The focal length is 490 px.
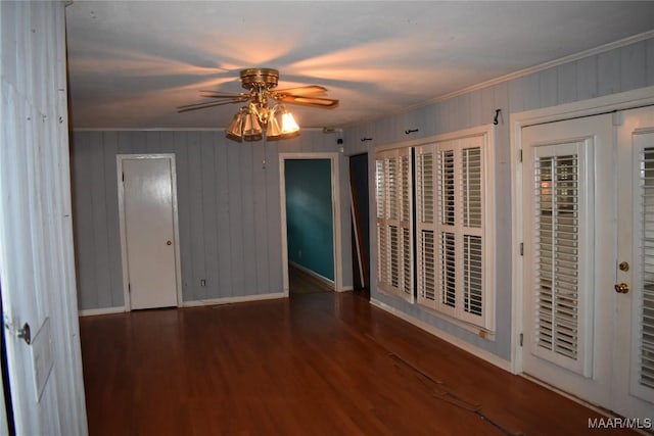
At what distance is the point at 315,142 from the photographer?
22.6 feet

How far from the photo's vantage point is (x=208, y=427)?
319 centimetres

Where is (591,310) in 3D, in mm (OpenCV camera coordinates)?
(1741, 613, 3217)

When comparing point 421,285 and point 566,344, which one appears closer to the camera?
point 566,344

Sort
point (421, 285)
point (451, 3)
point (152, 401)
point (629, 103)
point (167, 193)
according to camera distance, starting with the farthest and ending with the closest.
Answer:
point (167, 193) → point (421, 285) → point (152, 401) → point (629, 103) → point (451, 3)

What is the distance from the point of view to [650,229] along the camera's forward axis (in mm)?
2832

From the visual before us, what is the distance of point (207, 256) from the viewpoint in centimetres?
658

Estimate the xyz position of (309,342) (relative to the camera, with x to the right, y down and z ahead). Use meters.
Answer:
(-0.18, 1.24, 4.85)

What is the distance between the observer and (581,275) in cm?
325

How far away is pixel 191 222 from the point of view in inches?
255

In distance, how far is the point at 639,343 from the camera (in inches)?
115

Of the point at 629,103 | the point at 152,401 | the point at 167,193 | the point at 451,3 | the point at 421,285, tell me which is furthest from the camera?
the point at 167,193

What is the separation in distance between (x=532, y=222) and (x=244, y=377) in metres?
2.58

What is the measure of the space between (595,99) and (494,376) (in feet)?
7.13

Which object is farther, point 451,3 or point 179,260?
point 179,260

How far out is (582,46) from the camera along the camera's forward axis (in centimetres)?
299

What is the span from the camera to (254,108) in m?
3.15

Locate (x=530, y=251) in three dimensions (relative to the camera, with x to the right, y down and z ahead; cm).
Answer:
(153, 25, 367)

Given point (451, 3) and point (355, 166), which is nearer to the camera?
point (451, 3)

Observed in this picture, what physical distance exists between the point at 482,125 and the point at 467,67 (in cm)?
74

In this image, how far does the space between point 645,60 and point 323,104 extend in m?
1.90

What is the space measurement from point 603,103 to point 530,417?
2.05 m

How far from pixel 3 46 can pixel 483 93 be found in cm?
365
